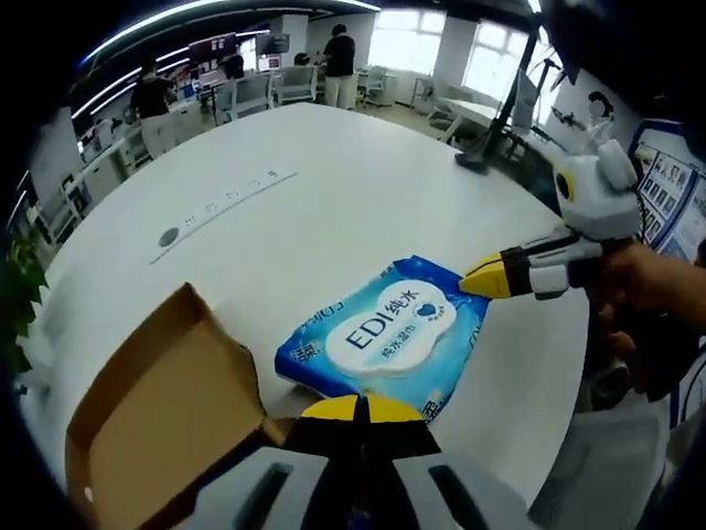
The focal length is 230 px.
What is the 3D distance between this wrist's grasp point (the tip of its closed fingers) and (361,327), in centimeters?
4.1

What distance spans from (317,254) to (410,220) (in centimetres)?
14.6

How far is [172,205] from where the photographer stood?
30.6cm

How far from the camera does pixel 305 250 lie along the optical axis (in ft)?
0.883

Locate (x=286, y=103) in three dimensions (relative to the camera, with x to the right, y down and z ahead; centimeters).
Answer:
(-94.6, -223.5, 203.7)

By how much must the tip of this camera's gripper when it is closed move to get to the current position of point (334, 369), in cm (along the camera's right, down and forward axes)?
(-1.5, -0.2, 0.8)

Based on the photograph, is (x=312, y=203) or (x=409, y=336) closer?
(x=409, y=336)

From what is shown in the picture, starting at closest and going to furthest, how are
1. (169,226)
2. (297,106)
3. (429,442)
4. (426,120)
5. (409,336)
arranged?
1. (429,442)
2. (409,336)
3. (169,226)
4. (297,106)
5. (426,120)

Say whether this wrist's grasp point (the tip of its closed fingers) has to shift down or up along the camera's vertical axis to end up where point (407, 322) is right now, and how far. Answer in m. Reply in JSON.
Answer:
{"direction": "up", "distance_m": 0.025}

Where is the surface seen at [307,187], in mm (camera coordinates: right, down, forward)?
(-93, -164, 345)

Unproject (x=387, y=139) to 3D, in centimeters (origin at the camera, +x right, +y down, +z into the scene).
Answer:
(6.0, -37.9, 50.6)

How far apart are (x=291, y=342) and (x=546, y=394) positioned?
0.924 ft

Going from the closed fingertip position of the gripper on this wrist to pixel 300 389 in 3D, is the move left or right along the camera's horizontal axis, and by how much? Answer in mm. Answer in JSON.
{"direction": "left", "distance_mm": 53}

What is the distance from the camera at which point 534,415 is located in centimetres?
17.6

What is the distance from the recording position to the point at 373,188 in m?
0.358

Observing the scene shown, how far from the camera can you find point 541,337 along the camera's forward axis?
0.764ft

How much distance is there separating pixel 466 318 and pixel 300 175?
35.5 cm

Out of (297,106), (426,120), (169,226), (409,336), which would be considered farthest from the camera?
(426,120)

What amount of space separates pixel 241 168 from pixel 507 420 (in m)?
0.583

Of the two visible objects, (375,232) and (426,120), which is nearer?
(375,232)

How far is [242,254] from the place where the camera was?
257 mm

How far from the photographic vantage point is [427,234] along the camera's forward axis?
307mm

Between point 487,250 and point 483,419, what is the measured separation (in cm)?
23.3

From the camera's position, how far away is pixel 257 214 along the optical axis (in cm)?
29.9

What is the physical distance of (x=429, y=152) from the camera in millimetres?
491

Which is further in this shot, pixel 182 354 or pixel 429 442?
pixel 182 354

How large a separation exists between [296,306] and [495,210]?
39.3cm
